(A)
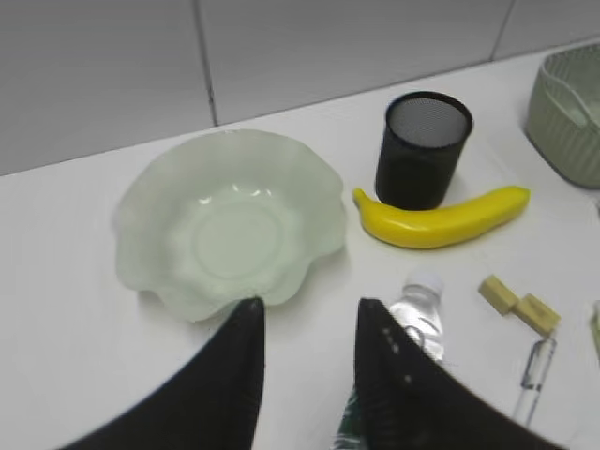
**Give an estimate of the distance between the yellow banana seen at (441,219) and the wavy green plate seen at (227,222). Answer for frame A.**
21.4 cm

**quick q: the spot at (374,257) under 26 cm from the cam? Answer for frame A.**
no

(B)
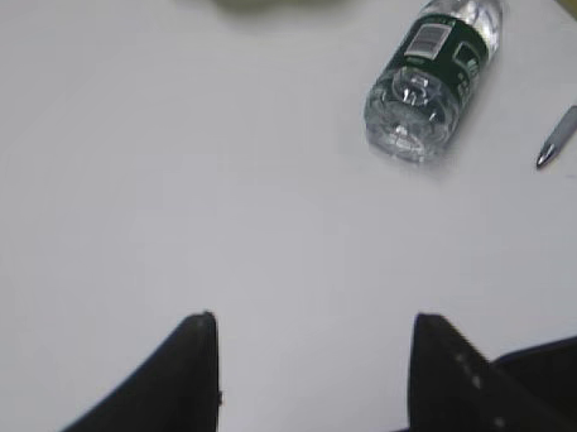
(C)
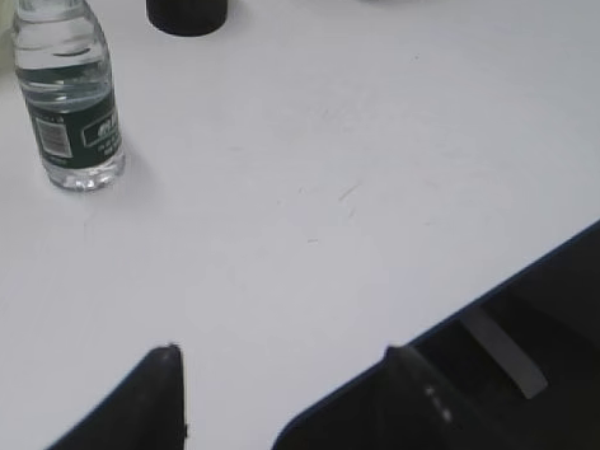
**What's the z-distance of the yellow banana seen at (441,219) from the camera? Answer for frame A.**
43.9 cm

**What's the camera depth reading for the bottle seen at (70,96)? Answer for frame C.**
38.4 cm

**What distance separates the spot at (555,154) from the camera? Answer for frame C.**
53.5 cm

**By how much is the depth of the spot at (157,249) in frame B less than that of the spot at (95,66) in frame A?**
9.0 cm

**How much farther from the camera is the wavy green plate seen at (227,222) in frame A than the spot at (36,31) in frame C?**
12.3 cm

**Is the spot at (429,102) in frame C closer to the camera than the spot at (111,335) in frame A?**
no

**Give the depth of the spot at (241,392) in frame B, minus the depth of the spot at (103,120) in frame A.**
-18.4 cm

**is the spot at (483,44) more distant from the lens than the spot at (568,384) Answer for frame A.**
yes

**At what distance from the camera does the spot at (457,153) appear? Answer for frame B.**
41.1 cm

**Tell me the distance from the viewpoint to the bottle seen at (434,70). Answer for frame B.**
37.4 cm

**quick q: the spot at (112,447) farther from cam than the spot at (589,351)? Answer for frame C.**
no

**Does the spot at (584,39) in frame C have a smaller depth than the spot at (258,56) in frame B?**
no

